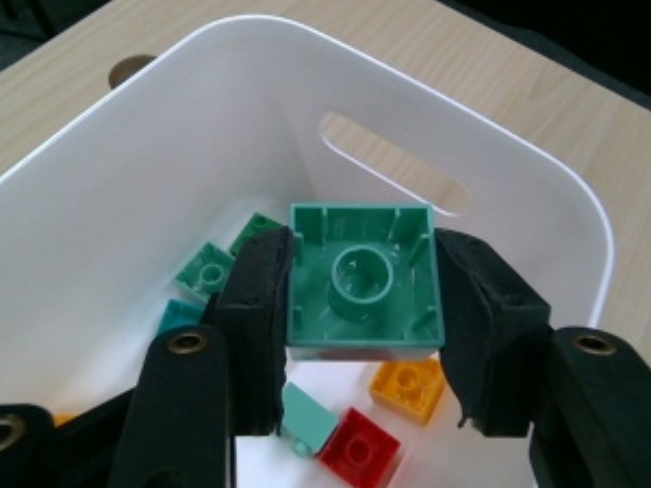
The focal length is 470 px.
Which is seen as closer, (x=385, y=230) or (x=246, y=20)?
(x=385, y=230)

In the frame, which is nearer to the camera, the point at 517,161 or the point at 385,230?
the point at 385,230

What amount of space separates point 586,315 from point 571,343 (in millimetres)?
101

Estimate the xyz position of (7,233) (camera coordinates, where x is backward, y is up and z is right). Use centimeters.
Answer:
(-16.3, 0.4, -11.1)

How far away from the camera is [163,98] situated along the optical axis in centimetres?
19.4

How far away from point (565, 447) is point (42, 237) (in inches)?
7.30

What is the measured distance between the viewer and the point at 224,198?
284 mm

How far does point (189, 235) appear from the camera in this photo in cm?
27.5

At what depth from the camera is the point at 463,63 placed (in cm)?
41.3

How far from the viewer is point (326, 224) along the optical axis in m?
0.095

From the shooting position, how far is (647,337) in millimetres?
310

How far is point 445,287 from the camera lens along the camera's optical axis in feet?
0.274

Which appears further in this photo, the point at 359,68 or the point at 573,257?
the point at 359,68

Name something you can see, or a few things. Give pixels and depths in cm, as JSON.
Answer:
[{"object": "green brick", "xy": [361, 278], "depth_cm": 9.6}]

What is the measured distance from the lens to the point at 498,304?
2.62 inches

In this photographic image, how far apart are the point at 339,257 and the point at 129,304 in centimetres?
20.7

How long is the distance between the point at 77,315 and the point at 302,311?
0.579ft

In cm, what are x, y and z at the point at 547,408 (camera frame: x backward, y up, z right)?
(-6.5, -2.3, 3.1)
